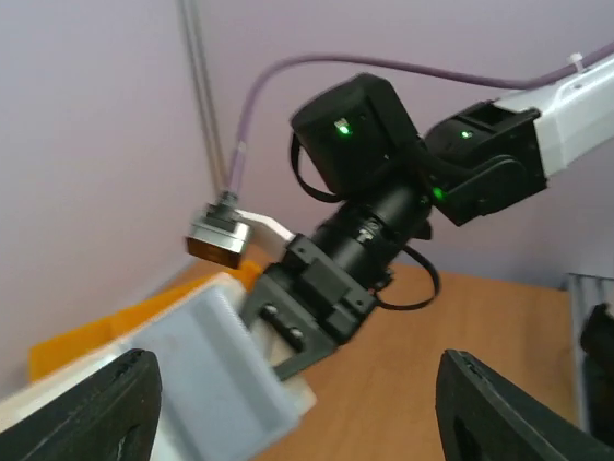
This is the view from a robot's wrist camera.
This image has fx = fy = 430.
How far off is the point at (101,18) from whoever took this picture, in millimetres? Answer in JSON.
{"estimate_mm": 675}
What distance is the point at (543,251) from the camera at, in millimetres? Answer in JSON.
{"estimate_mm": 753}
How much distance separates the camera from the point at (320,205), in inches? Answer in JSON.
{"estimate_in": 35.8}
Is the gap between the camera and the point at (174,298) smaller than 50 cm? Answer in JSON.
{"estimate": false}
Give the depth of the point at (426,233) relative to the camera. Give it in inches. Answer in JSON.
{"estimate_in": 12.9}
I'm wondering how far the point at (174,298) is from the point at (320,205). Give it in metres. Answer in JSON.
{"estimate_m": 0.369}
